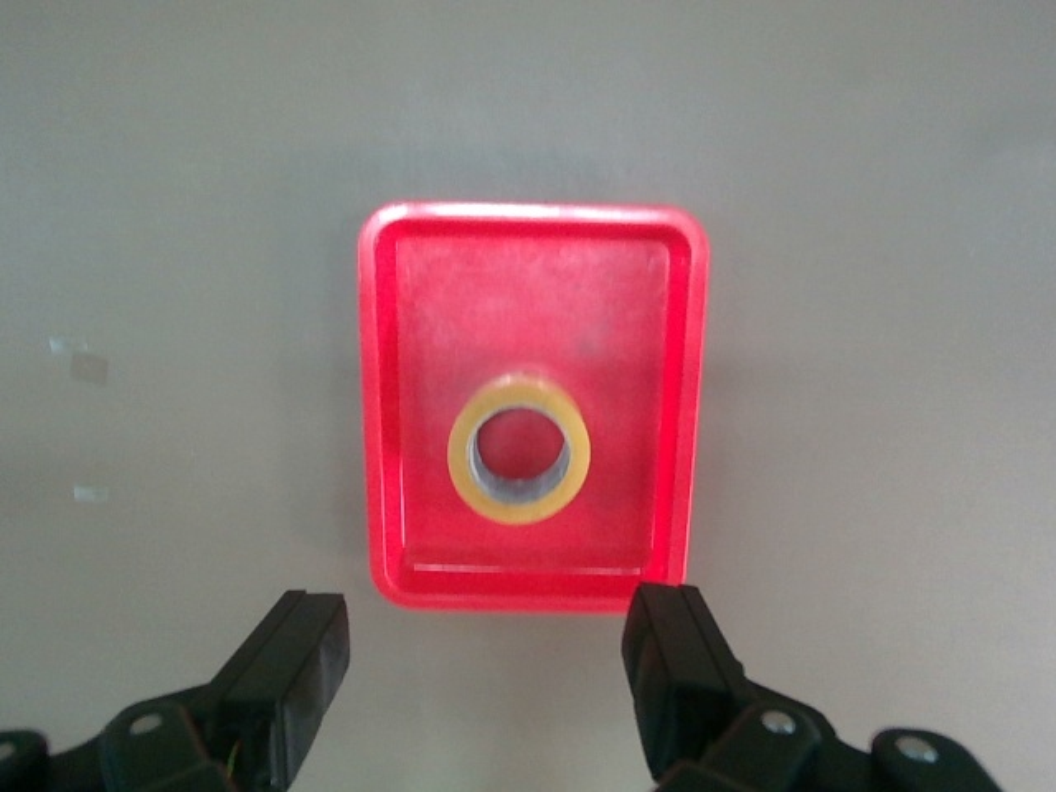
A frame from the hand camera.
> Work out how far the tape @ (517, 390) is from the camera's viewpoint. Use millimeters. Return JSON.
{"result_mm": 482}
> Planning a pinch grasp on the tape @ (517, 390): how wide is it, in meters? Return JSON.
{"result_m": 0.109}
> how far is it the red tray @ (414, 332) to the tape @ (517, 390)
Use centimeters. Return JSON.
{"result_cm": 10.3}
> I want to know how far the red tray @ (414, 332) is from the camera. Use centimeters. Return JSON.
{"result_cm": 51.9}
